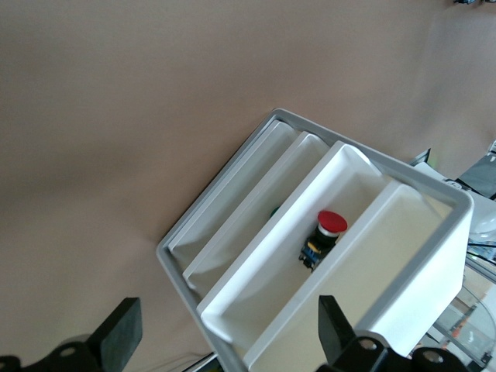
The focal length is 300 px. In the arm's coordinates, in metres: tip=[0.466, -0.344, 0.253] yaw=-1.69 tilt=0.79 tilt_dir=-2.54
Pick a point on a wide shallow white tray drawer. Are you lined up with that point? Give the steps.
Wide shallow white tray drawer: pixel (255, 286)
Going straight down, the gripper lands at: (110, 130)
Error right in the picture ≈ 0.085 m
Error up in the picture ≈ -0.175 m
Picture right, in the arm's axes = (cos(yaw), sin(yaw)) = (cos(-1.69), sin(-1.69)) = (-0.119, -0.993)
Picture up, in the arm's axes = (-sin(yaw), cos(yaw)) = (0.993, -0.119)
Move = error right × picture right + error up × picture up = 0.085 × (-0.119, -0.993) + (-0.175) × (0.993, -0.119) = (-0.184, -0.064) m
New position = tip + move = (0.466, -0.344) + (-0.184, -0.064) = (0.282, -0.408) m
Length of the move = √((-0.184)² + (-0.064)²) = 0.195 m
Lined up (within 0.02 m)? 0.195 ≥ 0.02, so no
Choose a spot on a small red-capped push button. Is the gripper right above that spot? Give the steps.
Small red-capped push button: pixel (325, 232)
Going straight down, the gripper lands at: (110, 130)
Error right in the picture ≈ 0.179 m
Error up in the picture ≈ -0.122 m
Picture right, in the arm's axes = (cos(yaw), sin(yaw)) = (cos(-1.69), sin(-1.69)) = (-0.119, -0.993)
Picture up, in the arm's axes = (-sin(yaw), cos(yaw)) = (0.993, -0.119)
Move = error right × picture right + error up × picture up = 0.179 × (-0.119, -0.993) + (-0.122) × (0.993, -0.119) = (-0.142, -0.163) m
New position = tip + move = (0.466, -0.344) + (-0.142, -0.163) = (0.324, -0.507) m
Length of the move = √((-0.142)² + (-0.163)²) = 0.216 m
Lined up (within 0.02 m)? 0.216 ≥ 0.02, so no
